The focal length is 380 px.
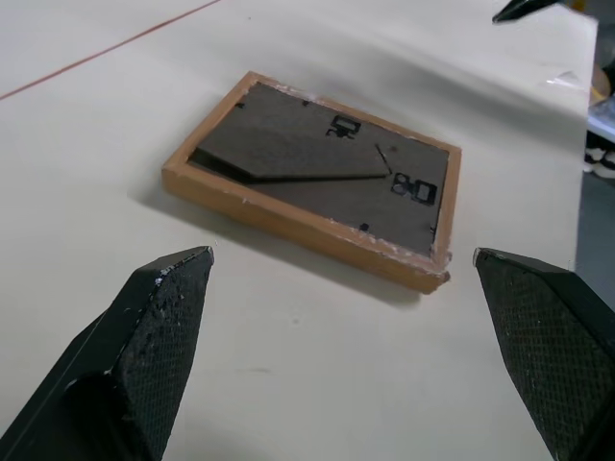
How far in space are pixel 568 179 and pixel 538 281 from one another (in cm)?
29.3

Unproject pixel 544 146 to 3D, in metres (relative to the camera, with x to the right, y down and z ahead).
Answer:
(0.208, -0.076, 0.331)

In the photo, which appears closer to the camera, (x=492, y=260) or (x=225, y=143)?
(x=492, y=260)

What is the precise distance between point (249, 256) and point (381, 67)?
0.246 metres

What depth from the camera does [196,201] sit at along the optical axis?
0.674ft

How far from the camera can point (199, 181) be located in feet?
0.640

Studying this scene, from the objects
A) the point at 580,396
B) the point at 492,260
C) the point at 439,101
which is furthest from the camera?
the point at 439,101

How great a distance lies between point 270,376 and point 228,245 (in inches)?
2.92

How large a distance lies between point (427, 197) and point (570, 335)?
0.560 ft

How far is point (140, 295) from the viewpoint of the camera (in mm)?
67

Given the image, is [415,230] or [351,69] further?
[351,69]

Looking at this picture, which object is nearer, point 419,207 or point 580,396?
point 580,396

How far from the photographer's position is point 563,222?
27.3cm

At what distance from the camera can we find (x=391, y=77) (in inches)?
13.54

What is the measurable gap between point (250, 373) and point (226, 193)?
0.294ft

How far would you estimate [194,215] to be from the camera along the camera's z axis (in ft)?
0.679

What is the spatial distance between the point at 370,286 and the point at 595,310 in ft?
0.459

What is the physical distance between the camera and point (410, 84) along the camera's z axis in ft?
1.123

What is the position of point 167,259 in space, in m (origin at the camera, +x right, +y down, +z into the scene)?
(-0.031, 0.006, 0.085)

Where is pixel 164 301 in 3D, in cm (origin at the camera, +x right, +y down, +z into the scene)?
(-2.7, 1.3, 7.1)

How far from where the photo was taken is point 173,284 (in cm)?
7.5

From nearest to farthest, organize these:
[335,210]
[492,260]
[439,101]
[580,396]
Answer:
[580,396], [492,260], [335,210], [439,101]

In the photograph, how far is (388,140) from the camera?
10.07 inches
